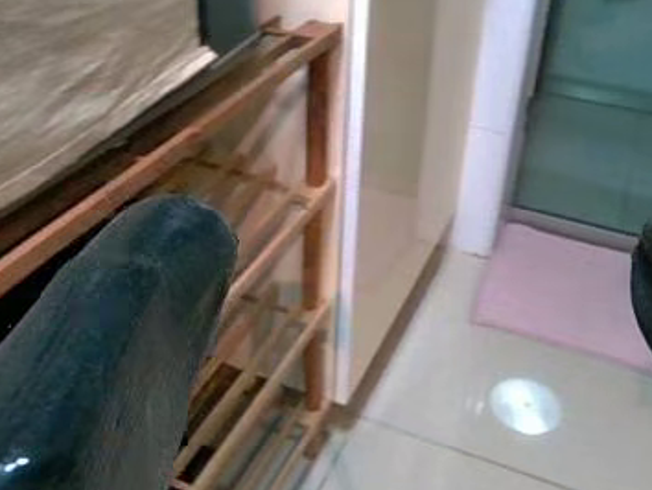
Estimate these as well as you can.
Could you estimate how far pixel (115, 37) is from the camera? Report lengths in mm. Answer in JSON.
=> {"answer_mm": 442}
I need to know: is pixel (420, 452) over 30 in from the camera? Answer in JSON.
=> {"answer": true}
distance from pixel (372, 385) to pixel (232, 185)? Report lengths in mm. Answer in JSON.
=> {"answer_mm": 532}
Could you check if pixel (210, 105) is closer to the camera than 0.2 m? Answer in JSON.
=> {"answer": false}
